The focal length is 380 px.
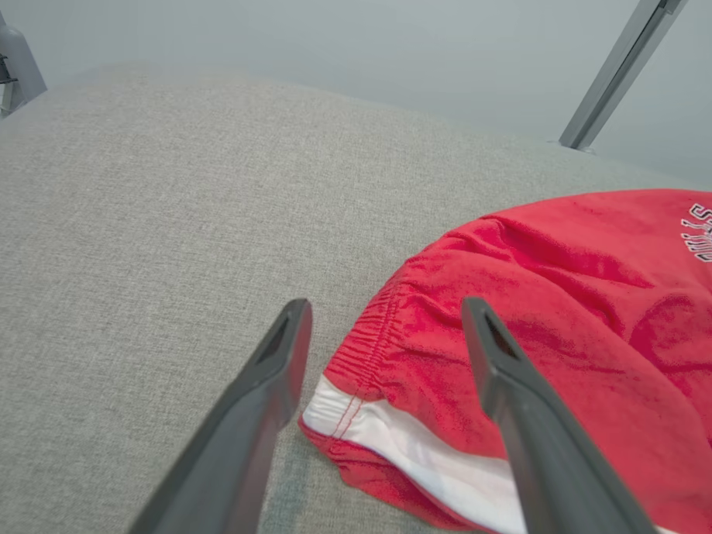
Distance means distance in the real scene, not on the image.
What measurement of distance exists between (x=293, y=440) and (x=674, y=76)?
2.548 feet

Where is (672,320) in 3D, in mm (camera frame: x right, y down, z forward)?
(148, 25, 164)

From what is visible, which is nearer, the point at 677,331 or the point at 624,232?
the point at 677,331

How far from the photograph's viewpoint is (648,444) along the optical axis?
14.0cm

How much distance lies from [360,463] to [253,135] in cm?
25.4

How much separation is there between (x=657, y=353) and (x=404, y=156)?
230 millimetres

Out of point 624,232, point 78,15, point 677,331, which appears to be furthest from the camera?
point 78,15

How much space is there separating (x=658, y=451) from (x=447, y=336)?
0.095m

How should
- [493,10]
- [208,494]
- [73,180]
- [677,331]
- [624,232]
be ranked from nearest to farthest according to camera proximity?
[208,494]
[677,331]
[624,232]
[73,180]
[493,10]

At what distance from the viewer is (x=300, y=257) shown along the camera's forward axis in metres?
0.231

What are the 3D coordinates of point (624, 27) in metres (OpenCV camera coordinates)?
(0.403, -0.362, 0.516)

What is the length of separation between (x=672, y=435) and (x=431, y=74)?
610 mm

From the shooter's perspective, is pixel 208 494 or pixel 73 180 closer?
pixel 208 494

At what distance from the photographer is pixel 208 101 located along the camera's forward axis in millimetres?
345

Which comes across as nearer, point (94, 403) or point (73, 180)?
point (94, 403)

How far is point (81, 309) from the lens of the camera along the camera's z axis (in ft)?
0.655

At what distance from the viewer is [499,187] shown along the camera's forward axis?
0.310 meters

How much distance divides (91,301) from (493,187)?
0.921ft

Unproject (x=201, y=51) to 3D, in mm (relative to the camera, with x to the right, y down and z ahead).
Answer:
(-253, -353, 635)

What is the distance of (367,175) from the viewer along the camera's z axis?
0.293m

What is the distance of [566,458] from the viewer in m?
0.058

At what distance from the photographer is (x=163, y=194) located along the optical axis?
0.255m

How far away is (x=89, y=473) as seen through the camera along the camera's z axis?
6.26 inches
